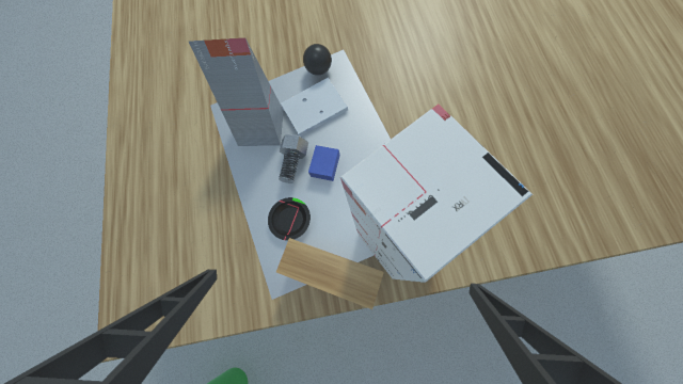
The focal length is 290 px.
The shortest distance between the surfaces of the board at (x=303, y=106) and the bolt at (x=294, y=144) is 0.012 meters.
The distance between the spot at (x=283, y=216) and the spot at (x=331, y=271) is 0.105 meters.
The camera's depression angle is 73°.
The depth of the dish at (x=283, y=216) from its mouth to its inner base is 0.007 meters.
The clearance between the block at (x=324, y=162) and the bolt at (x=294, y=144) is 0.009 meters.
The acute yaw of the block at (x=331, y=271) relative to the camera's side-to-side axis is 20°.
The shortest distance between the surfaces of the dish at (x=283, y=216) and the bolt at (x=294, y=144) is 0.018 meters.
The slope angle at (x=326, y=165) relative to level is 0°.
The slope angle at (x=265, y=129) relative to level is 67°.
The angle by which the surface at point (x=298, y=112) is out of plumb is 90°.
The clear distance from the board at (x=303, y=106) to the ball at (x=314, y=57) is 0.007 meters.
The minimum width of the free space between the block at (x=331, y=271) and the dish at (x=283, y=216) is 0.005 meters.
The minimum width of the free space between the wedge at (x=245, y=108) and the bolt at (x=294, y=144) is 0.009 meters.
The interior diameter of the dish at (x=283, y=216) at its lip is 0.043 meters.
